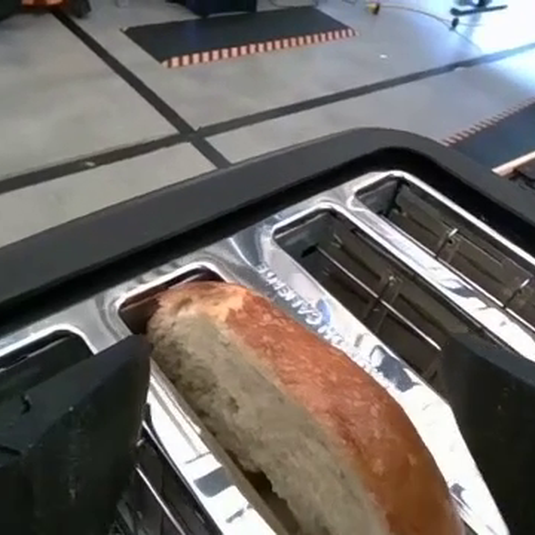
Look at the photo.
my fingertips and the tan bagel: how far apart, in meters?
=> ~0.012 meters
